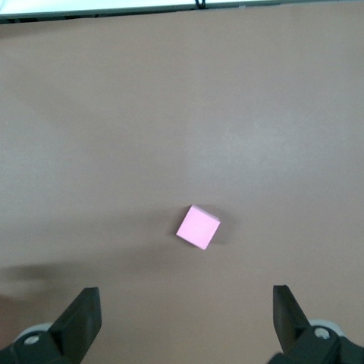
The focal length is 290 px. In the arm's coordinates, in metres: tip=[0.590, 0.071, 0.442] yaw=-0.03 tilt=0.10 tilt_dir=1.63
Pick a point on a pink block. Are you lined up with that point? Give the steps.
Pink block: at (198, 226)
Going straight down, the gripper lands at: (201, 212)
Gap right in the image ≈ -0.007 m
Gap up in the image ≈ -0.026 m
Image right, in the arm's axes = (cos(yaw), sin(yaw)) = (cos(-0.03), sin(-0.03)) = (1.000, -0.030)
Image up, in the arm's axes = (-sin(yaw), cos(yaw)) = (0.030, 1.000)
Move = gap right × image right + gap up × image up = -0.007 × (1.000, -0.030) + (-0.026) × (0.030, 1.000) = (-0.008, -0.026) m
Target = tip + move = (0.590, 0.071) + (-0.008, -0.026) = (0.582, 0.045) m
Distance to move = √((-0.008)² + (-0.026)²) = 0.027 m
Lined up (within 0.02 m)? 0.027 ≥ 0.02, so no
